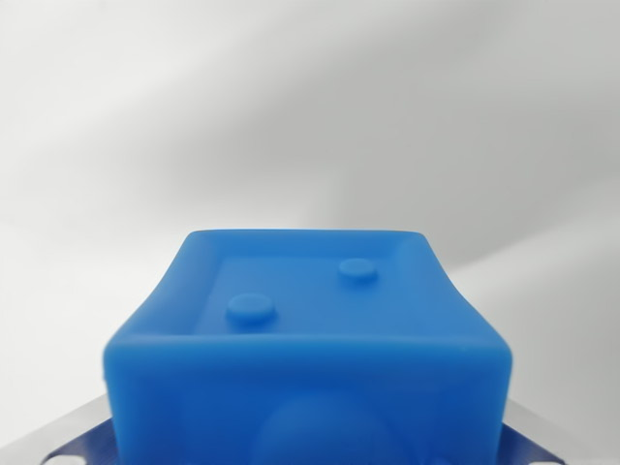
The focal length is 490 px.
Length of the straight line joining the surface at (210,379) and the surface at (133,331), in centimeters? 1.4 cm
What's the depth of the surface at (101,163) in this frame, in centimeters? 16.9 cm
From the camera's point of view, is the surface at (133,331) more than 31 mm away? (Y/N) Y
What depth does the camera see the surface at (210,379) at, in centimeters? 7.3 cm
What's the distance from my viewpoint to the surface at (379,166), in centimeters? 16.9 cm
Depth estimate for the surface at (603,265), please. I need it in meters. 0.179 m
